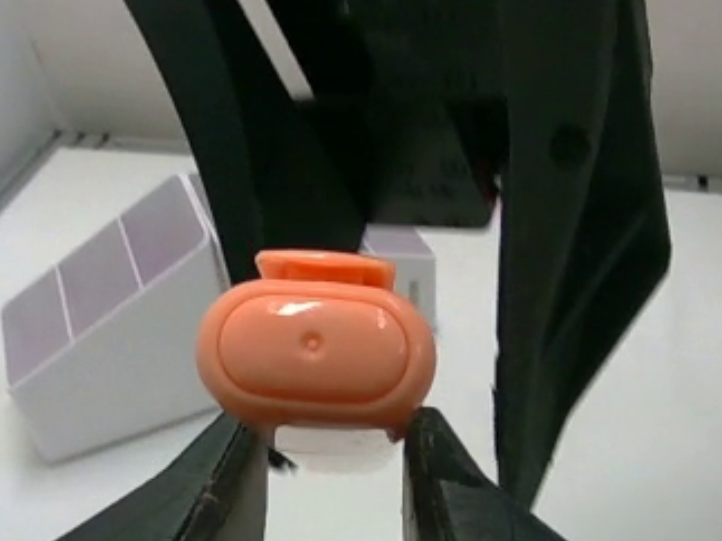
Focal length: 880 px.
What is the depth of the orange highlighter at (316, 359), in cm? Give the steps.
Physical span ≈ 2.2 cm
Edge pixels: (316, 251), (316, 428)
Span in the image = 428 - 251 = 177 px
Depth = focal length * physical span / span in the image = 880 * 2.2 / 177 = 10.9 cm
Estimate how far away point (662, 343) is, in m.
0.619
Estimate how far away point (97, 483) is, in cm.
56.6
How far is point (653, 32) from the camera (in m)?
0.750
